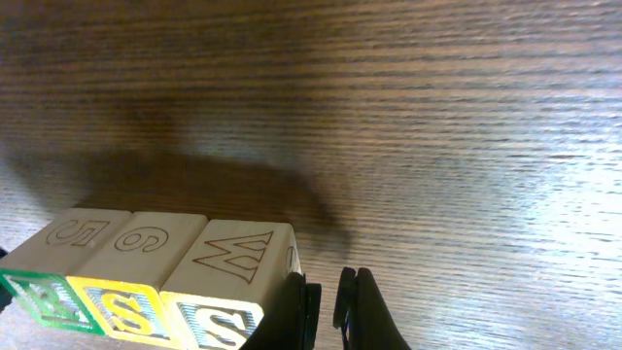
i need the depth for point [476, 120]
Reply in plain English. The range from the camera to point [476, 120] is 7.4 cm.
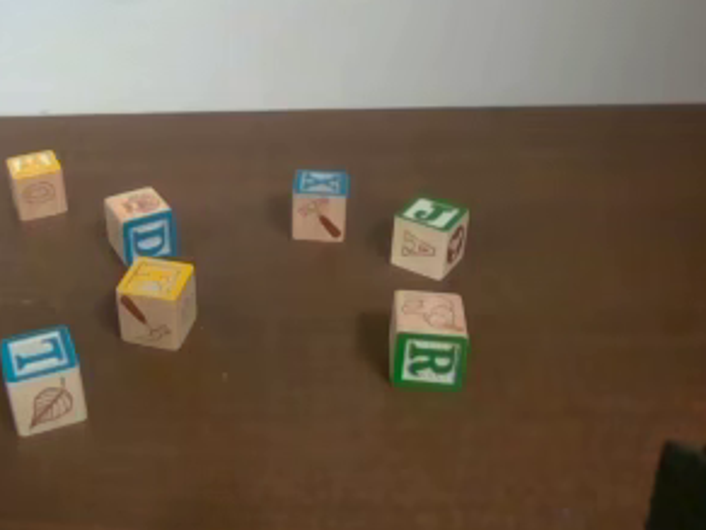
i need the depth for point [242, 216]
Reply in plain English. The range from the camera to point [242, 216] is 47.4 cm.
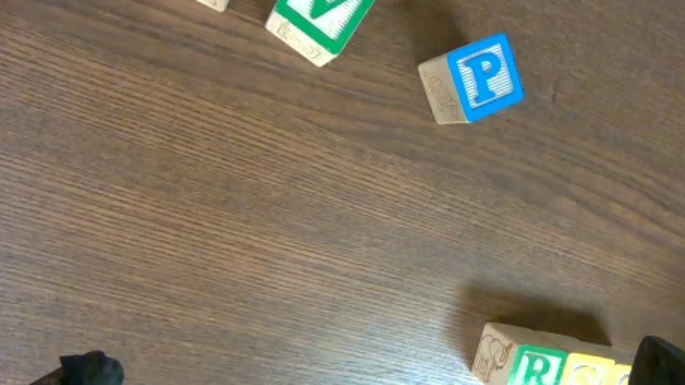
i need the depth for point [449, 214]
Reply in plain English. The range from the camera to point [449, 214] is 24.2 cm.
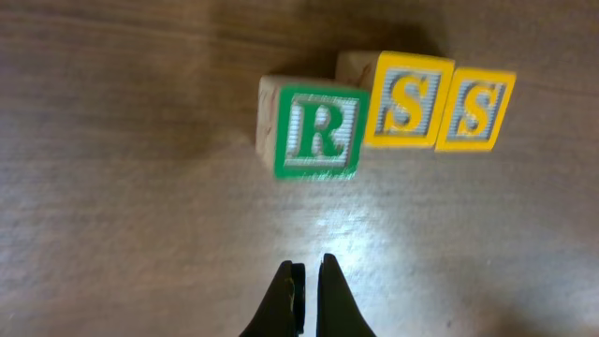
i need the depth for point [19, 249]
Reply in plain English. The range from the camera to point [19, 249] is 10.9 cm.
